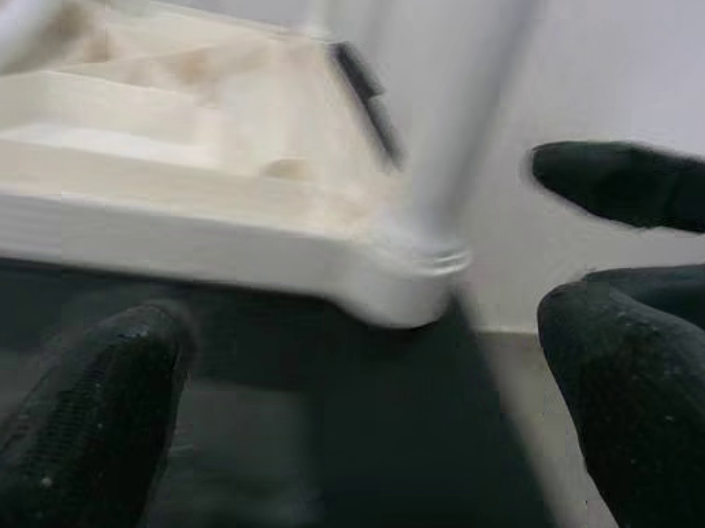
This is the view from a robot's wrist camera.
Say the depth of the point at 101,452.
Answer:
0.064 m
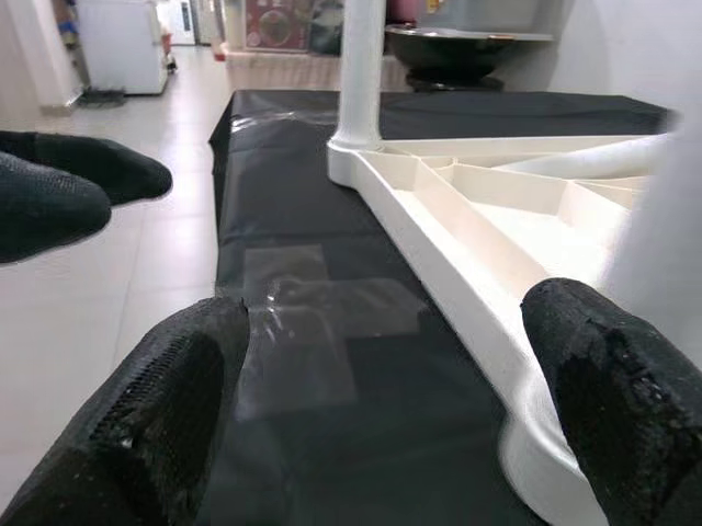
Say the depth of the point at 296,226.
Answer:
0.363 m
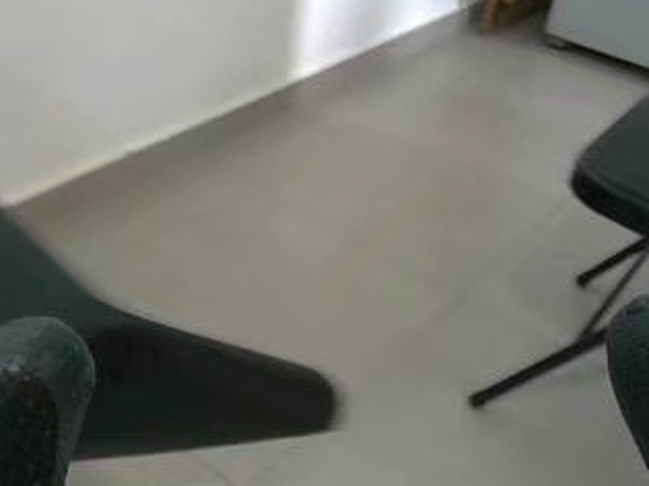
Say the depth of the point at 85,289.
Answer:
0.275 m
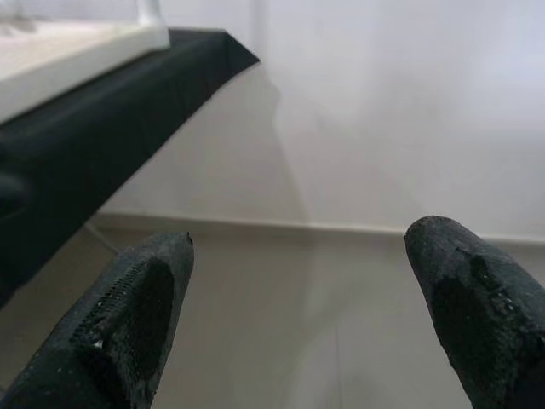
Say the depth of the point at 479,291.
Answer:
0.068 m
